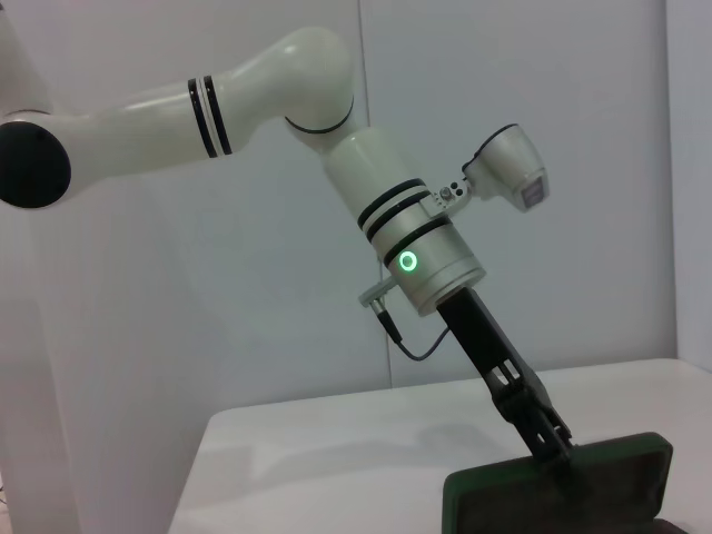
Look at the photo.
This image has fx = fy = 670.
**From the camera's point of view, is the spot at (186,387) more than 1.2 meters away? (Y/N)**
N.

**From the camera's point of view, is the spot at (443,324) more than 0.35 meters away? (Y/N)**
Y.

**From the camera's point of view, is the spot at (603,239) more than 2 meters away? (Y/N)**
N.

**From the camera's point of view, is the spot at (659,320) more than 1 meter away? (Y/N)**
N.

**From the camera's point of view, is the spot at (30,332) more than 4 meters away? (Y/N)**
N.

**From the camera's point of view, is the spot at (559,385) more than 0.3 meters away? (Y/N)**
Y.

